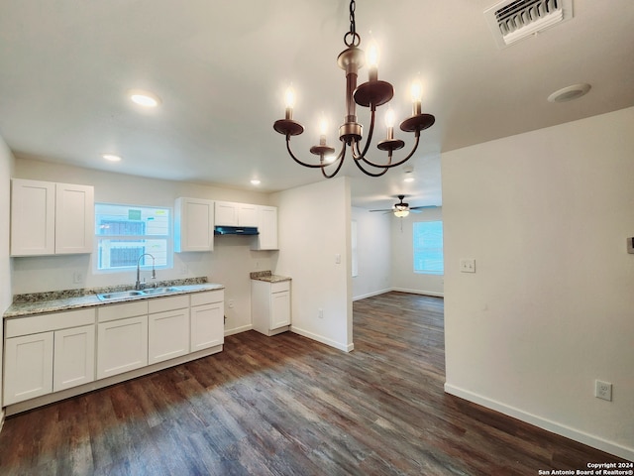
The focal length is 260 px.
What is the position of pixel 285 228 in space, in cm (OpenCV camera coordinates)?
(-56, -17, 465)

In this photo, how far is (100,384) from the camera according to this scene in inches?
109

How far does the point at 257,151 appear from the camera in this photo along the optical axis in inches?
104

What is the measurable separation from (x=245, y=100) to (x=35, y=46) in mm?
998

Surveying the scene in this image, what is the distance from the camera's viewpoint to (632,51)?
1.29 meters

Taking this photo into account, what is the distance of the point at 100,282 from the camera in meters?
3.24

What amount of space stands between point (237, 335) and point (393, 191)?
3.81 meters

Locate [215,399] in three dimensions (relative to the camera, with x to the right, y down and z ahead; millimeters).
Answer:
(-1008, 1598, 2576)

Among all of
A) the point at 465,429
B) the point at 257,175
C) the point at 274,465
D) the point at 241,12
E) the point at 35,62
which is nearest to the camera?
the point at 241,12

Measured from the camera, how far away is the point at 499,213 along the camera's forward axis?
238 cm

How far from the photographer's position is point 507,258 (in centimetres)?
233

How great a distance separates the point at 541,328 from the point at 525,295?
11.1 inches

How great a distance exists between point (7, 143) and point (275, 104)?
2.61m

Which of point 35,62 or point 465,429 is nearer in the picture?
point 35,62

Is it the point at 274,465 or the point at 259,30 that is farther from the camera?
the point at 274,465

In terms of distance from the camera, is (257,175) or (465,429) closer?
(465,429)

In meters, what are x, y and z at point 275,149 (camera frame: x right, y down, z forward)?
(-0.41, -0.89, 2.60)

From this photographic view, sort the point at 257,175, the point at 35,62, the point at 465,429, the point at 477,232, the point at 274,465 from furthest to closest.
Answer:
the point at 257,175 → the point at 477,232 → the point at 465,429 → the point at 274,465 → the point at 35,62

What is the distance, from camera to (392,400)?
2.53m

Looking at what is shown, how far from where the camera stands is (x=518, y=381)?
7.41 ft

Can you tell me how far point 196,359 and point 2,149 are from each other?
2908 millimetres

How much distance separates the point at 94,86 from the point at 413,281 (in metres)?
7.75

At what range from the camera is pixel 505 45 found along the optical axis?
1.24 meters
